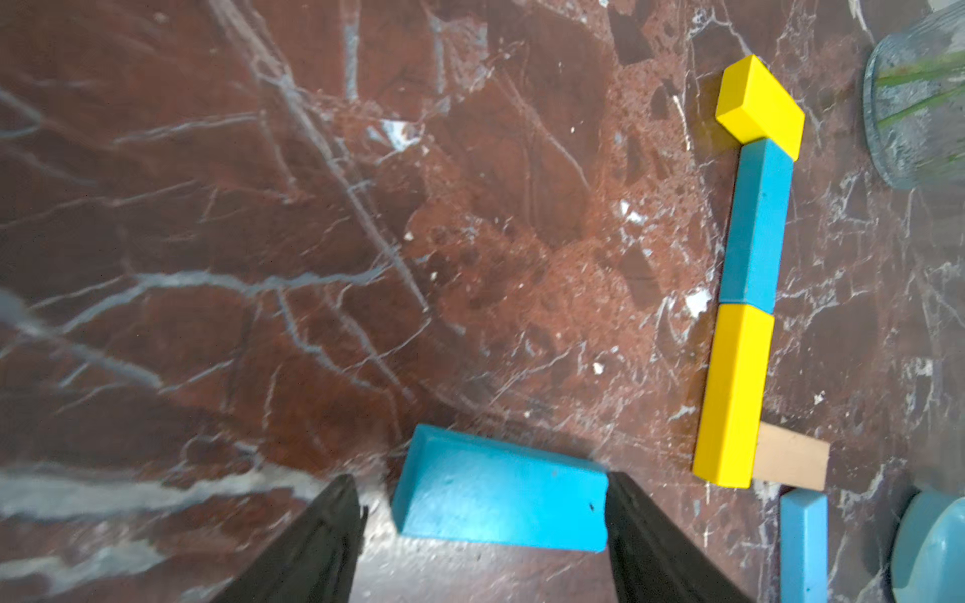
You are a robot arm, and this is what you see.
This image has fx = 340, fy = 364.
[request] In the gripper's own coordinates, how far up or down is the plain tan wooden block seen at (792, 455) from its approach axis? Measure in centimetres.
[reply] Down 8.4 cm.
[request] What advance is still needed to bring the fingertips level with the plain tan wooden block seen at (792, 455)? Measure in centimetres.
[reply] Approx. 8.1 cm.
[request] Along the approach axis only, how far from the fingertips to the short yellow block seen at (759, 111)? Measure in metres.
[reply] Approx. 0.147 m.
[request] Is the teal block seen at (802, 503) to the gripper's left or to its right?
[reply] Right.
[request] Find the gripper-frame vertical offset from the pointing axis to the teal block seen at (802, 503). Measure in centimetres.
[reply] Down 12.1 cm.
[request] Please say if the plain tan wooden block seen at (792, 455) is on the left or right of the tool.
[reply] Right.
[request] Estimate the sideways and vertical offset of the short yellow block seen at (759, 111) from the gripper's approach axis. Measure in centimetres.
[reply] Right 15.4 cm and up 9.1 cm.
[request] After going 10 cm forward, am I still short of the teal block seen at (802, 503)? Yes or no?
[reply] No.
